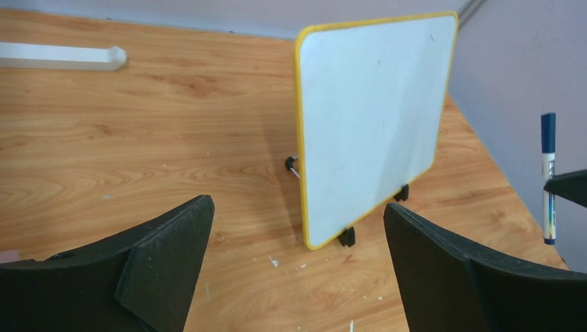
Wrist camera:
Operator: Which sideways direction, left or right, would not bring the gripper nearer to the blue-capped white marker at <549, 117> as the camera sees it?
Robot: left
Operator: If this photo were rotated 180 degrees, which side would the blue-capped white marker at <549, 117> be on, right or left?
Robot: left
